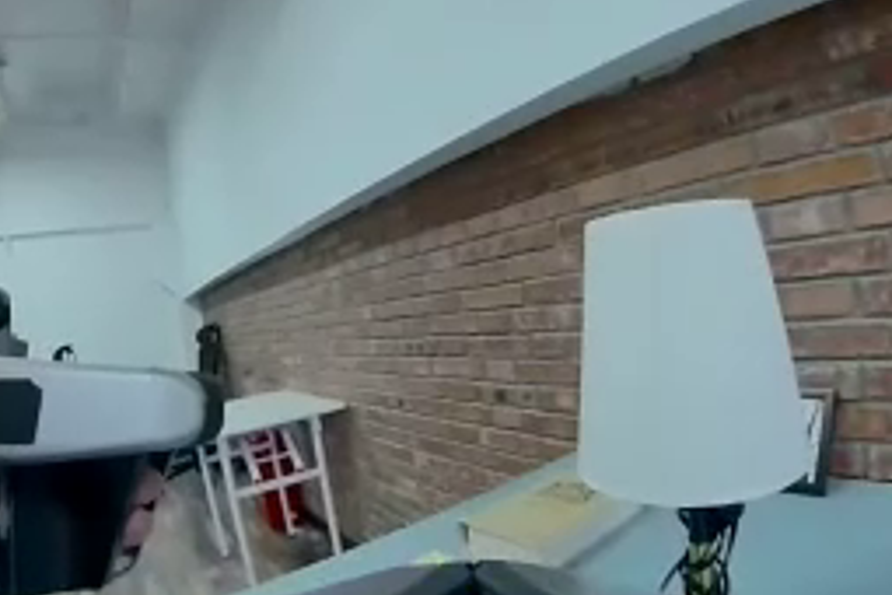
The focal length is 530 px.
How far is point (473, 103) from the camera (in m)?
1.010
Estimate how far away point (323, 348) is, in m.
2.164
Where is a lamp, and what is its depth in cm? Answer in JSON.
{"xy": [683, 355], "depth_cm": 29.3}
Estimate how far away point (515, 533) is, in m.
0.657
